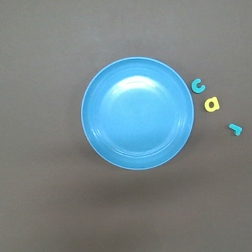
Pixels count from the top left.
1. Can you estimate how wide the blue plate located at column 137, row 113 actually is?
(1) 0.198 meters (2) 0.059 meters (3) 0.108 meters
(1)
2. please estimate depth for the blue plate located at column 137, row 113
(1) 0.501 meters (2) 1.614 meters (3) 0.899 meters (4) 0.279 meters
(1)
